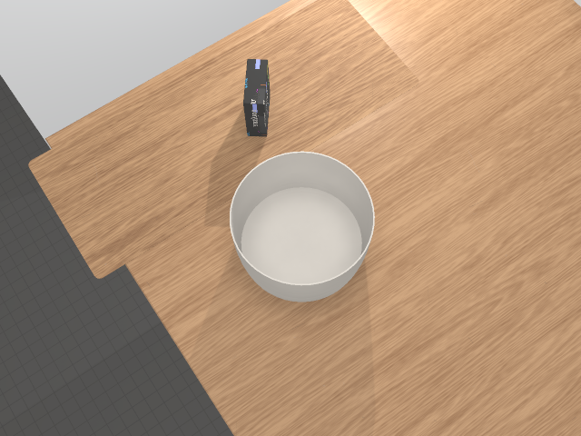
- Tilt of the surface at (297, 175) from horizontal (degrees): 85 deg
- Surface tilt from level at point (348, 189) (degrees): 86 deg
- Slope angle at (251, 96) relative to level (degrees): 0 deg
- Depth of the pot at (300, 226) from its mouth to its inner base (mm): 106 millimetres
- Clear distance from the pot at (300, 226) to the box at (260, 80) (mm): 95 millimetres
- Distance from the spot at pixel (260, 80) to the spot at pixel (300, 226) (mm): 238 millimetres
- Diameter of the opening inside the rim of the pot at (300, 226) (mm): 204 millimetres
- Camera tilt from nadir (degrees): 23 deg
